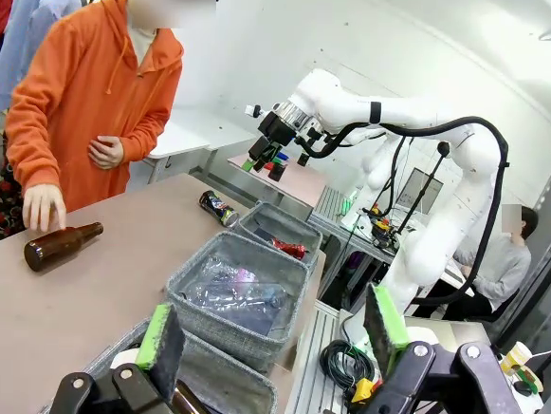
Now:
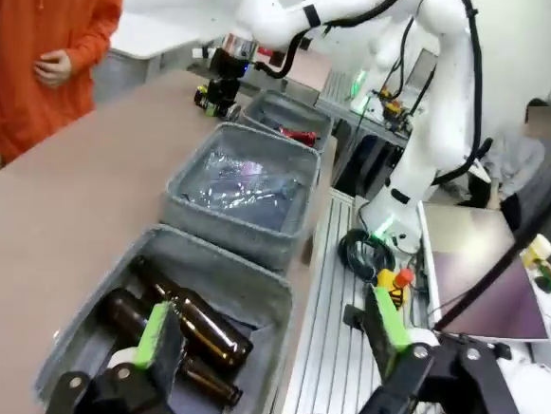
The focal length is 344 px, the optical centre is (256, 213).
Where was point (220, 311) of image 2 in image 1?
[204, 403]
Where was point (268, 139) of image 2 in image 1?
[262, 250]
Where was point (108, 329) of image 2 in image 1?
hidden
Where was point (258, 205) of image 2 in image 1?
[248, 311]
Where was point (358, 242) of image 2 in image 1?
[340, 353]
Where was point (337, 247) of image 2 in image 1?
[319, 356]
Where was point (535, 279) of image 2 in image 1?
[514, 384]
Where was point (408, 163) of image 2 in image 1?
[393, 279]
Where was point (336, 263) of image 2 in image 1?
[317, 371]
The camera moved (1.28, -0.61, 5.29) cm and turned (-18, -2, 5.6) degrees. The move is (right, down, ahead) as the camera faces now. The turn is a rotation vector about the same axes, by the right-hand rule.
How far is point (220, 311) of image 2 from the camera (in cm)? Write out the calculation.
In image 1: (204, 403)
Lens distortion: too large to triangulate
Depth ≈ 47.2 cm
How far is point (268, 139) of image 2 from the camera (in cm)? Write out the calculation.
In image 1: (262, 250)
Lens distortion: small
Corrected for the turn = (262, 250) rotated by (18, 2, -5.6) degrees = (273, 140)
Disparity in x = 273 − 268 = 5 px, too small to triangulate
Depth ≈ 70.9 cm
